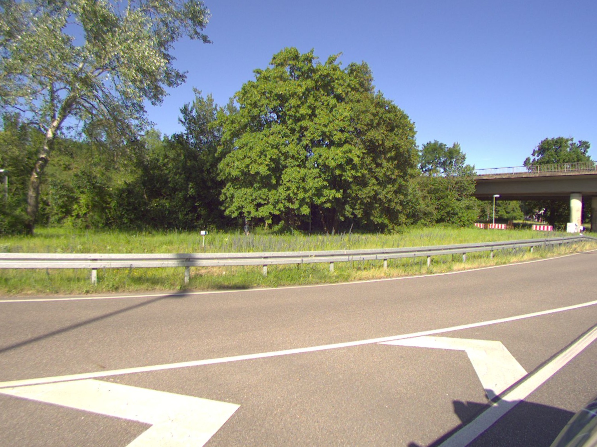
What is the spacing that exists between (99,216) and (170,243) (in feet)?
53.4

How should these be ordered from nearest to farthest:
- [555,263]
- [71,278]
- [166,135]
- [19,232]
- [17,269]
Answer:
1. [71,278]
2. [17,269]
3. [555,263]
4. [19,232]
5. [166,135]

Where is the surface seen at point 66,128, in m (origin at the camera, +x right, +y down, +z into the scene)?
(-12.76, -5.01, 20.74)

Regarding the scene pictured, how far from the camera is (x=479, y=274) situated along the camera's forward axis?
38.0ft

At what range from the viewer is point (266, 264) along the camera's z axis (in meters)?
9.93

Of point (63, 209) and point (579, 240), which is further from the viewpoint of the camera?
point (63, 209)

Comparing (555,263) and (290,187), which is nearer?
(555,263)

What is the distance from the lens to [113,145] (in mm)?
19595

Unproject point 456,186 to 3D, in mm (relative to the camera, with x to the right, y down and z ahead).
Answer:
(19839, -4496, 49887)

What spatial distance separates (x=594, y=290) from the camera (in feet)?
29.0

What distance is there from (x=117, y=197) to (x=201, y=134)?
27.2 ft

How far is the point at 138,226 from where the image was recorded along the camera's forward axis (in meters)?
30.0

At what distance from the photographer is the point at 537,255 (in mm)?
16647

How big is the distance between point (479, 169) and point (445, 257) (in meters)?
38.0

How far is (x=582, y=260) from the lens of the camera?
15428 mm

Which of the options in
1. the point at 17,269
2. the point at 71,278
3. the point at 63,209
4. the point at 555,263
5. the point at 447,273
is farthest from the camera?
the point at 63,209

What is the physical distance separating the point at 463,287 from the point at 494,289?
62 centimetres

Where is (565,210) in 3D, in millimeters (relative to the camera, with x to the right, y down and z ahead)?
(51783, -2414, 77939)

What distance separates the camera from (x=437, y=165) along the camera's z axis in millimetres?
48764

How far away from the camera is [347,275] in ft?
34.2

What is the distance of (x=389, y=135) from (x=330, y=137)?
377cm

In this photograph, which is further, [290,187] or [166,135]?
[166,135]

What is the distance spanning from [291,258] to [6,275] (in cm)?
646
